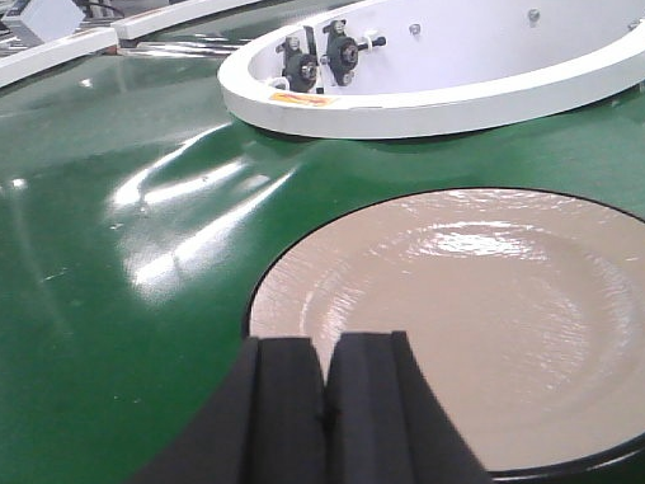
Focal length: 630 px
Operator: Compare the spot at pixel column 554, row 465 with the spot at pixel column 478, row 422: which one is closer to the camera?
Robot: The spot at pixel column 554, row 465
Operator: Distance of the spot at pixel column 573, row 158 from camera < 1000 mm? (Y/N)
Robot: Y
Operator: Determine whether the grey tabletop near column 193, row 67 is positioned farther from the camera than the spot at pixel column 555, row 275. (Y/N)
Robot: No grey tabletop visible
